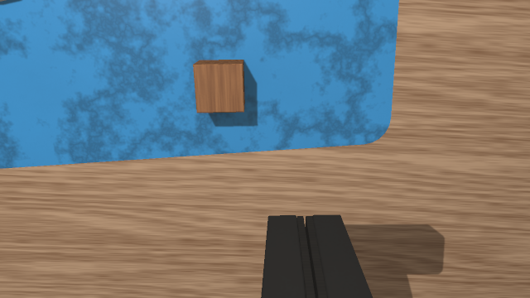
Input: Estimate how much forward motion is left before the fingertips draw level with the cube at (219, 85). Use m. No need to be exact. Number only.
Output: 0.10
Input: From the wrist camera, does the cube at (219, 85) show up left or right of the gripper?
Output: left
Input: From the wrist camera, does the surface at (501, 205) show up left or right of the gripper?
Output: right
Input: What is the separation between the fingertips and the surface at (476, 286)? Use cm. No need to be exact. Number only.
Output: 25
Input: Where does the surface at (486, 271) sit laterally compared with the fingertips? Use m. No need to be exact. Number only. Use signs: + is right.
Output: 0.16
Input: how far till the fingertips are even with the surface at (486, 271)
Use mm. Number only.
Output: 117
